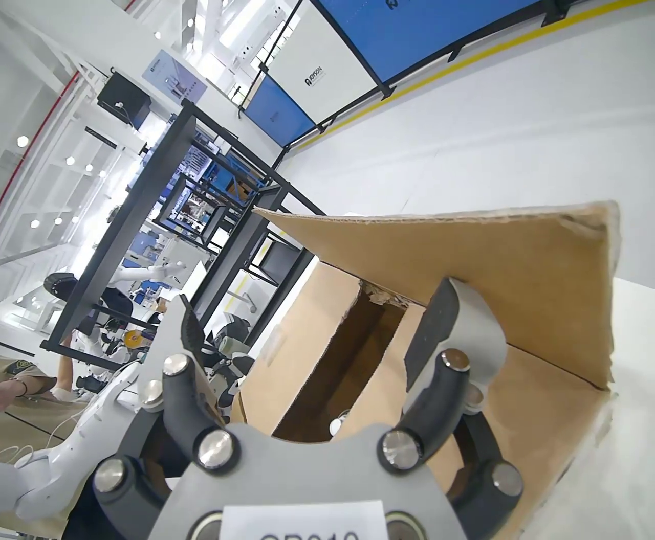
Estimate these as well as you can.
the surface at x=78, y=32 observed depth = 81.7 in
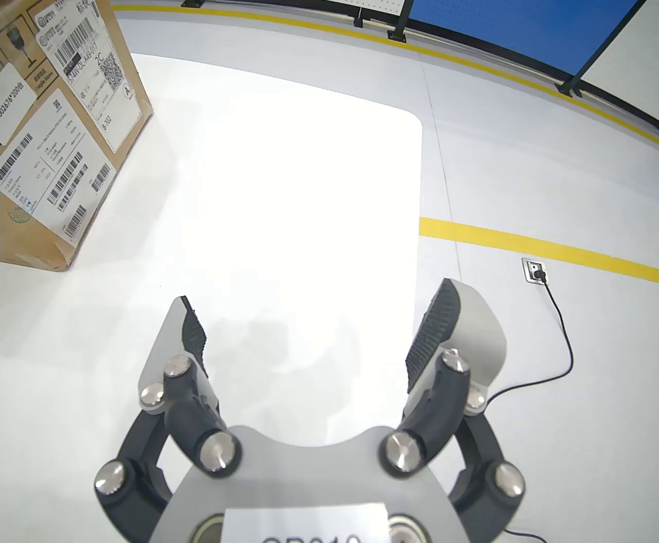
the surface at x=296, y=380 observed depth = 8.2 in
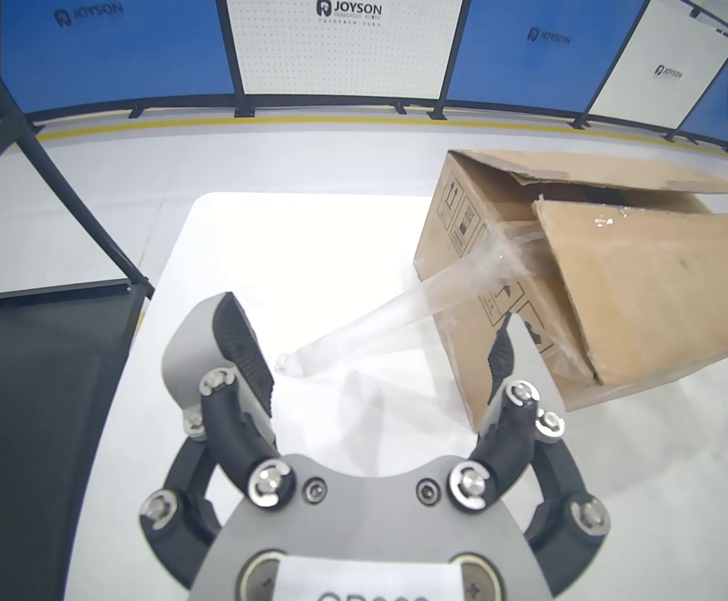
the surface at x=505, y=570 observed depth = 1.9 in
